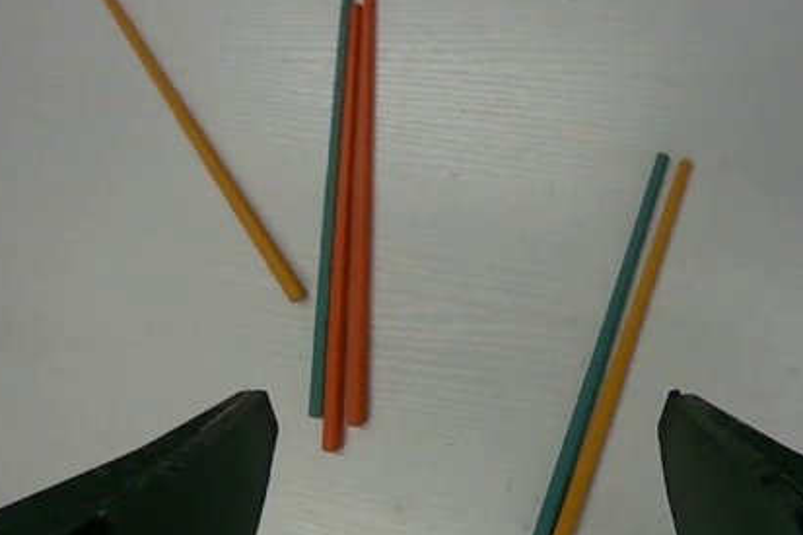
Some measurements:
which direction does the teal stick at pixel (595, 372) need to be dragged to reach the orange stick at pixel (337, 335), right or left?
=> Left.
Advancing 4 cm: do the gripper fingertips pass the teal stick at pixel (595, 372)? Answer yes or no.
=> No.
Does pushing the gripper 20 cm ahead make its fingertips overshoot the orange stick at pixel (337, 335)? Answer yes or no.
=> Yes.
